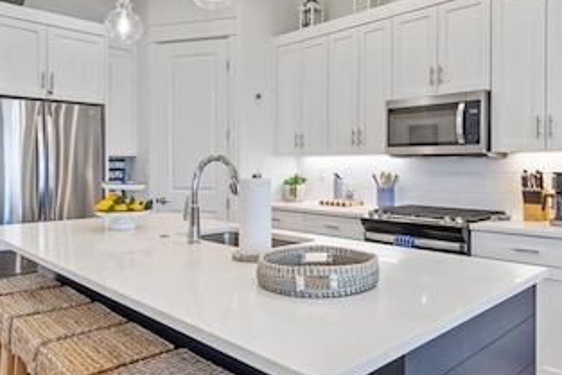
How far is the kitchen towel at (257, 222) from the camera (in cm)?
188.4
